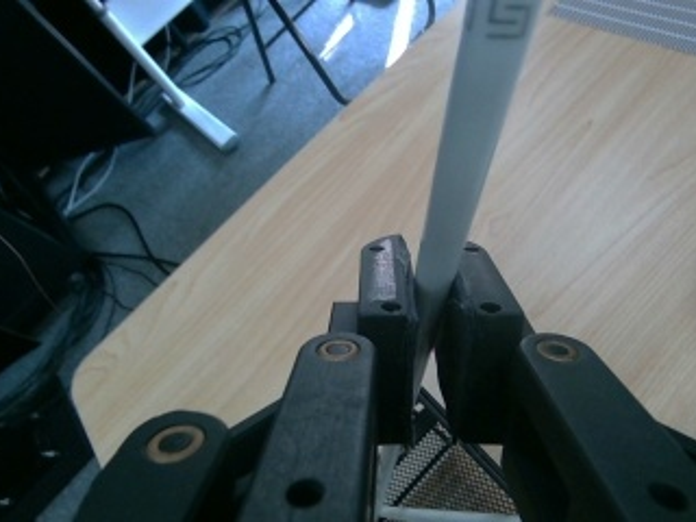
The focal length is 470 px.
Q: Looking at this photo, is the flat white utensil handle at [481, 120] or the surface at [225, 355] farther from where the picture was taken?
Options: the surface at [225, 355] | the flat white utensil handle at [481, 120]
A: the surface at [225, 355]
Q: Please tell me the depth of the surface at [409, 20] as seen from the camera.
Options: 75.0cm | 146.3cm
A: 146.3cm
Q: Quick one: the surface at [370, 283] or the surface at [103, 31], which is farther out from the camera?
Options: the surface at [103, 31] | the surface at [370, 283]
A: the surface at [103, 31]
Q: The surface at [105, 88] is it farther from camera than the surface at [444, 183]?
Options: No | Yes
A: Yes
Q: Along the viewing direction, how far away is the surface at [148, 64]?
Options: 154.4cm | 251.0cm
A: 154.4cm
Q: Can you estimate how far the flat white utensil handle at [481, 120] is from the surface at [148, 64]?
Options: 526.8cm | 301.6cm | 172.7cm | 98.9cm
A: 172.7cm
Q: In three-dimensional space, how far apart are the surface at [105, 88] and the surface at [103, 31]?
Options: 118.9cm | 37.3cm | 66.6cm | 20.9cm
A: 37.3cm
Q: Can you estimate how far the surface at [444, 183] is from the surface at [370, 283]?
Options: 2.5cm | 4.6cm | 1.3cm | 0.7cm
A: 2.5cm
